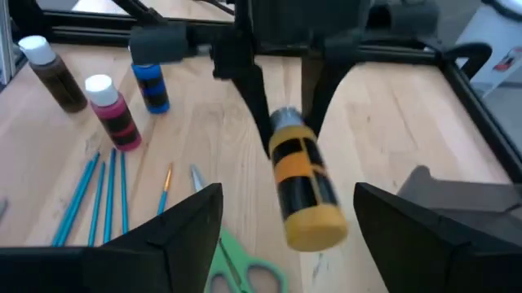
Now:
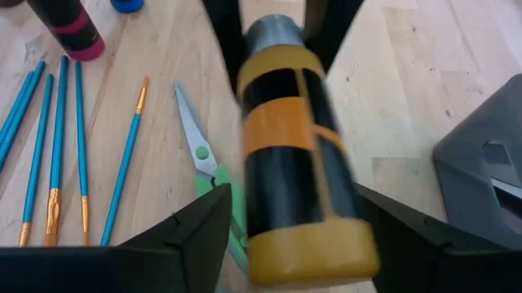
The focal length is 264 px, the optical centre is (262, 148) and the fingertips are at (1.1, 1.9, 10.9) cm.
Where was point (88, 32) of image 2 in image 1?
[133, 133]
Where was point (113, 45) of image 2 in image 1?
[147, 138]
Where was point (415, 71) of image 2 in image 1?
[369, 152]
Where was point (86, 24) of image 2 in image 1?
[133, 128]
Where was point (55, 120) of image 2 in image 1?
[107, 197]
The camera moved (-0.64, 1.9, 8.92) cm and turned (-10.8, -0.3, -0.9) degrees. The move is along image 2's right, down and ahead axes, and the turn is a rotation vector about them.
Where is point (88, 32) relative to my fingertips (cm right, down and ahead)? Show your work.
Match in image 1: (133, 133)
Lens distortion: small
With the camera's turn undone = (133, 133) rotated by (10.8, 0.3, 0.9) degrees = (132, 80)
Parallax in y = 80 - 32 = 48 px
Pixels from centre = 80 - 148 = -68 px
Depth = (focal length * move down - pixels from centre * move ahead) / parallax = (264 * 1.9 - (-68) * 8.92) / 48 = (501.6 - (-606.56)) / 48 = 1108.16 / 48 = 23.1 cm
Right of the camera ~ -15.5 cm
Down from the camera ~ -10.3 cm
From the fingertips = (right, down, depth) - fingertips = (-15.5, -10.3, 23.1) - (1.1, 1.9, 10.9) = (-16.6, -12.2, 12.2) cm
Is that point where the fingertips would close? no
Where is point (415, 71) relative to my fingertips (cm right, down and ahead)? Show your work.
Match in image 1: (369, 152)
Lens distortion: small
With the camera's turn undone = (369, 152) rotated by (10.8, 0.3, 0.9) degrees = (373, 103)
Parallax in x = 373 - 415 = -42 px
Pixels from centre = 373 - 262 = 111 px
Depth = (focal length * move right - pixels from centre * move ahead) / parallax = (264 * (-0.64) - 111 * 8.92) / (-42) = (-168.96 - 990.12) / (-42) = -1159.08 / (-42) = 27.6 cm
Right of the camera ~ 16.1 cm
Down from the camera ~ -8.2 cm
From the fingertips = (right, down, depth) - fingertips = (16.1, -8.2, 27.6) - (1.1, 1.9, 10.9) = (15.0, -10.1, 16.7) cm
Is that point where the fingertips would close? no
